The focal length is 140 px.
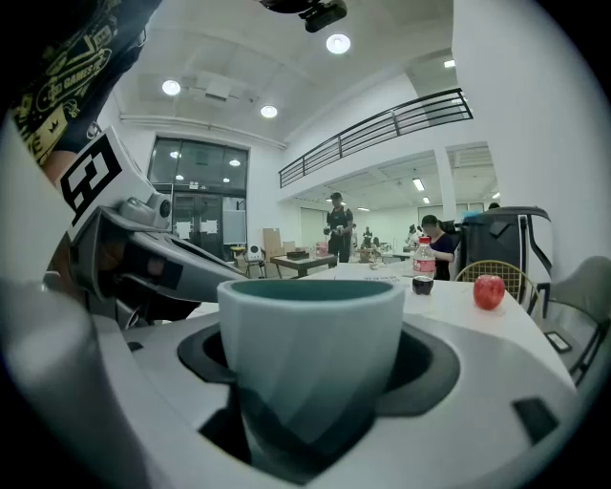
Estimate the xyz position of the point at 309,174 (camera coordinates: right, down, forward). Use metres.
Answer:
(0.030, -2.100, 4.207)

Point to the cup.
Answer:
(311, 324)

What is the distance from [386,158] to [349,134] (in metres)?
1.399

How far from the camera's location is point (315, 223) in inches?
277.47

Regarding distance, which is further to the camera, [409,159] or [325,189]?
[325,189]

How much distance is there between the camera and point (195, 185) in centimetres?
387.0

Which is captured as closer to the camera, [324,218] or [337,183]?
[337,183]

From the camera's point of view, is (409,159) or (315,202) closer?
(409,159)

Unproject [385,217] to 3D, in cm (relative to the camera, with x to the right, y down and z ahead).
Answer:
(346.2, -113.3, 604.8)

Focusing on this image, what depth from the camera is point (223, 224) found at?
464.0 centimetres

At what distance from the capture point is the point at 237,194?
15.993ft

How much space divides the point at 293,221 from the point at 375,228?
3808mm

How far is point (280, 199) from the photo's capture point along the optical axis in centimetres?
555.1

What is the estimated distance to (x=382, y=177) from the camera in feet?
10.856

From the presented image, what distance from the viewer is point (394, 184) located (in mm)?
3808

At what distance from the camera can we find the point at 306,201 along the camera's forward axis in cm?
645.0

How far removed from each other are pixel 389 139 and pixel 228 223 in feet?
17.329

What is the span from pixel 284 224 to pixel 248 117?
170.04 inches
